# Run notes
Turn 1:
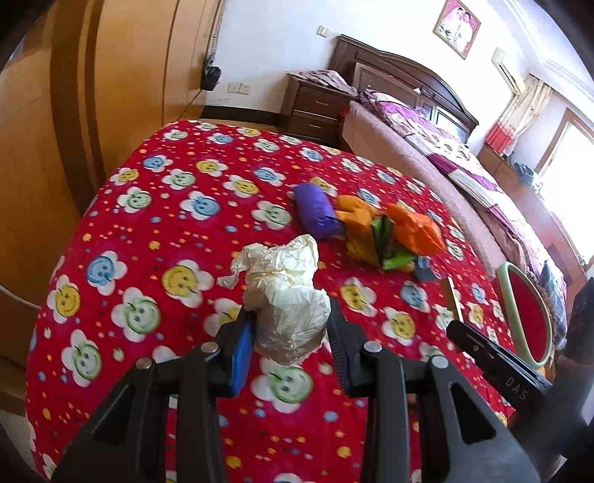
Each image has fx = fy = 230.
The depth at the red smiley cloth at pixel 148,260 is 16 centimetres.
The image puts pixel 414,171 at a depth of 94 centimetres.
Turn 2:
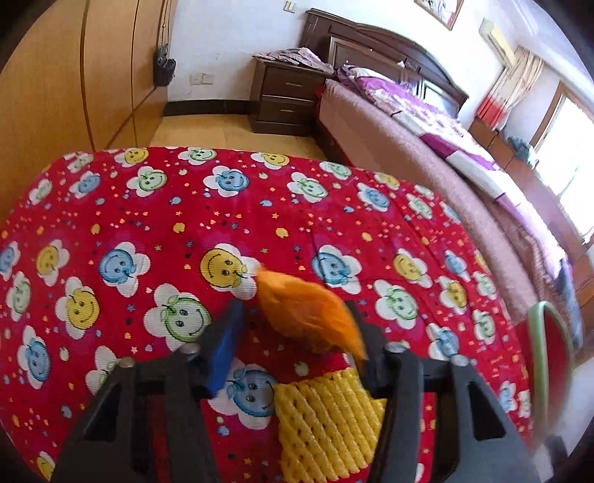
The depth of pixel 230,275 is 13 centimetres.
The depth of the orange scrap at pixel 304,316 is 9 centimetres.
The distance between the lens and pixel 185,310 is 11 centimetres.
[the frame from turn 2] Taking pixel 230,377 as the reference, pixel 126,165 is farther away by 7 centimetres.
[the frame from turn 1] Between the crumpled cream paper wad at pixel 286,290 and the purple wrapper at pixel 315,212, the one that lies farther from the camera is the purple wrapper.
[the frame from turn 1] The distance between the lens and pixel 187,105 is 88 centimetres.
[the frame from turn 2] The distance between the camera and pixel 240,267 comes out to 14 centimetres.
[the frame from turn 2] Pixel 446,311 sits 16 centimetres from the camera.
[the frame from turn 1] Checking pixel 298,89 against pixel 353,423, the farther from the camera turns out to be pixel 298,89.
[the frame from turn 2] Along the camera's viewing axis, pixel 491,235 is 53 centimetres out.
